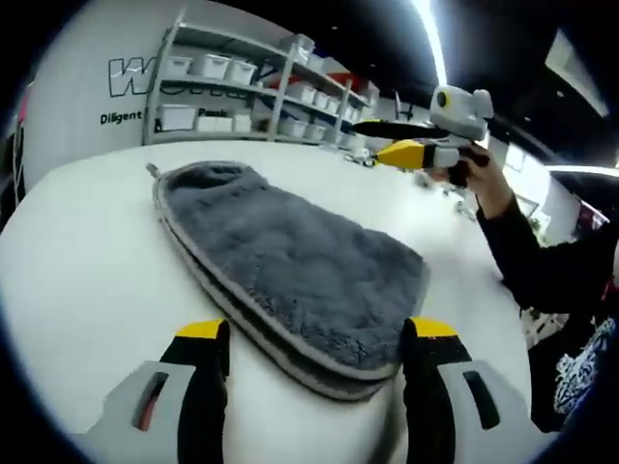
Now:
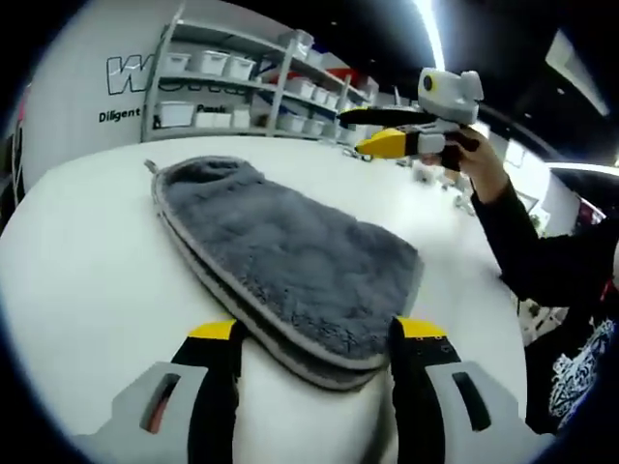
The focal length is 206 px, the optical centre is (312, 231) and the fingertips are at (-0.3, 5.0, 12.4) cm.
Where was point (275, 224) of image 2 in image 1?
[281, 231]
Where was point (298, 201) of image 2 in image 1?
[303, 207]
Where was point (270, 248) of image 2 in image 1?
[276, 256]
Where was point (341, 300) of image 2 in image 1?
[349, 308]
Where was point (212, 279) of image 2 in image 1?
[216, 289]
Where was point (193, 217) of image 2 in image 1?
[197, 223]
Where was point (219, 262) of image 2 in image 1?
[224, 271]
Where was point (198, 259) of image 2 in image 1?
[202, 267]
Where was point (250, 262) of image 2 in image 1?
[257, 271]
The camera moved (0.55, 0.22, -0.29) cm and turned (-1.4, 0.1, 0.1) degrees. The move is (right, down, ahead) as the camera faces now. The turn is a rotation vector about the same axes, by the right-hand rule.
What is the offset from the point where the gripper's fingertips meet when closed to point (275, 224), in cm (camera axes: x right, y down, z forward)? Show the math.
Same point in image 1: (281, 231)
Lens distortion: small
Without the rotation = (281, 231) rotated by (1.4, -0.1, -0.1) degrees = (281, 226)
Parallax in x = 281 - 275 = 6 px, too small to triangulate
Depth ≈ 19.2 cm
Right of the camera ≈ -3.6 cm
Down from the camera ≈ -0.6 cm
From the fingertips = (right, down, depth) - fingertips = (-3.6, -0.6, 19.2) - (-0.3, 5.0, 12.4) = (-3.3, -5.6, 6.8) cm
If I closed now, would that point be between the fingertips? no
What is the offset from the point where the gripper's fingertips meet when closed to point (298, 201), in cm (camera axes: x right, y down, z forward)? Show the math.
Same point in image 1: (303, 207)
Lens distortion: small
Without the rotation = (303, 207) rotated by (1.4, -0.1, -0.1) degrees = (303, 202)
Parallax in x = 303 - 298 = 5 px, too small to triangulate
Depth ≈ 25.1 cm
Right of the camera = (x - centre x) · depth / focal length = (298 - 312) · 25.1 / 206 = -1.7 cm
Down from the camera = (y - centre y) · depth / focal length = (201 - 231) · 25.1 / 206 = -3.7 cm
From the fingertips = (right, down, depth) - fingertips = (-1.7, -3.7, 25.1) - (-0.3, 5.0, 12.4) = (-1.4, -8.7, 12.7) cm
If I closed now, would that point be between the fingertips? no
